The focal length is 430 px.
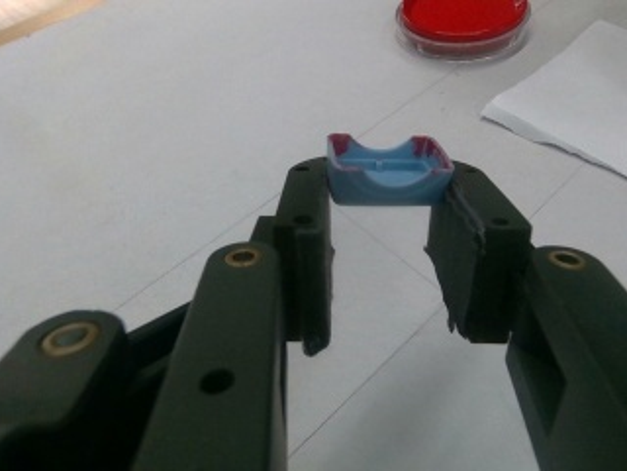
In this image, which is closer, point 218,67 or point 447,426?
point 447,426

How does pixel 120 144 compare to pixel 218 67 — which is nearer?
pixel 120 144

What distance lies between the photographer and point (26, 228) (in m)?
0.219

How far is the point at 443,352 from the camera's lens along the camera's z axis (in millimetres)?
143

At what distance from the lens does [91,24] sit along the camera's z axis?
35.2 centimetres

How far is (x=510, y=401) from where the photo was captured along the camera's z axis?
0.129m

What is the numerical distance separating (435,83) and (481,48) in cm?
3.4

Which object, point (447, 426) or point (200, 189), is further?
point (200, 189)

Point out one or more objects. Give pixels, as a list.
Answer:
- small blue cap [388,175]

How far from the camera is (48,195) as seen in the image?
232 millimetres

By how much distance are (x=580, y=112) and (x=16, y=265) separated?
276mm

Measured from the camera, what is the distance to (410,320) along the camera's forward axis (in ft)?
0.502

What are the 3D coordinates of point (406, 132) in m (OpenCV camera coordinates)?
(0.048, -0.052, 0.213)

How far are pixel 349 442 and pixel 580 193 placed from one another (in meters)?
0.138

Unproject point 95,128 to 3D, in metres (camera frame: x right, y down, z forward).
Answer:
(-0.128, -0.063, 0.262)

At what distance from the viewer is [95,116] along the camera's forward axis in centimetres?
27.0

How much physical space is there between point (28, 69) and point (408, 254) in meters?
0.312

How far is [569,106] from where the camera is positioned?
0.200 meters
